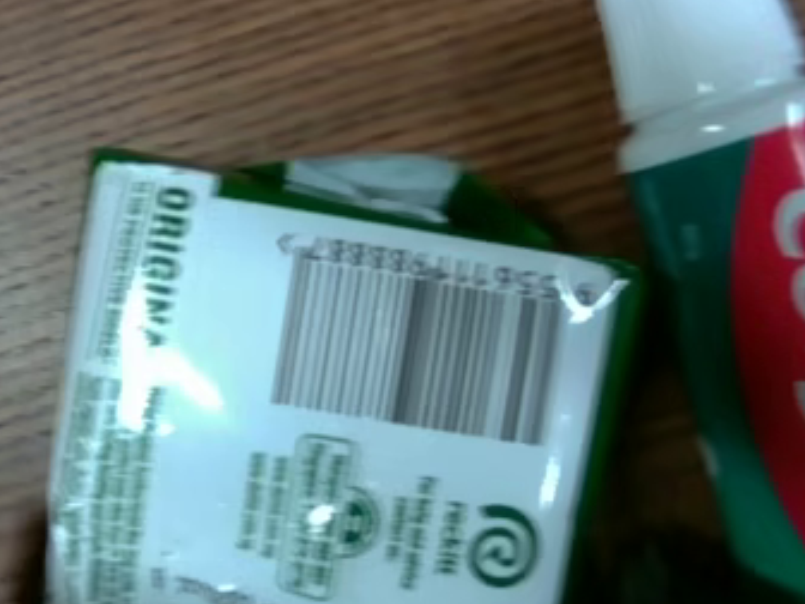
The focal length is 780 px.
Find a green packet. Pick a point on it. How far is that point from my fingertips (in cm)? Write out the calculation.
Where the fingertips would meet: pixel (289, 577), depth ≈ 9.5 cm
Green packet: pixel (350, 355), depth ≈ 7.5 cm
Ahead = object depth − fingertip depth = 7.5 − 9.5 = -2.0 cm
Right of the fingertips ≈ 0.6 cm
Down from the fingertips ≈ -2.9 cm
Total distance = √(ahead² + right² + down²) = √((-2.0)² + 0.6² + (-2.9)²) = 3.6 cm
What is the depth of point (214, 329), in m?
0.08
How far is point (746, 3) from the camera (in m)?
0.08
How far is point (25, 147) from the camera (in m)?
0.11
